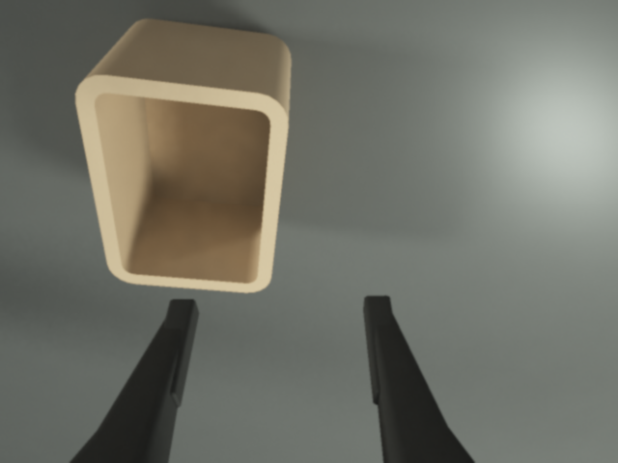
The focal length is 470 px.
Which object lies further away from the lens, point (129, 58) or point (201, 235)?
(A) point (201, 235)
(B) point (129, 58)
(A)
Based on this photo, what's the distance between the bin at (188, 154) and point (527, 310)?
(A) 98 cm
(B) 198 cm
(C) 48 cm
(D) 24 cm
(D)
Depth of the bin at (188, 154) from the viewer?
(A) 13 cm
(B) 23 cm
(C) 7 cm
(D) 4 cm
(B)
